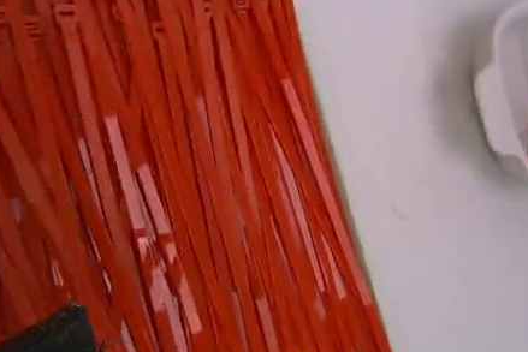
the white dish seen at (487, 93) separation from fingertips (cm): 24.7
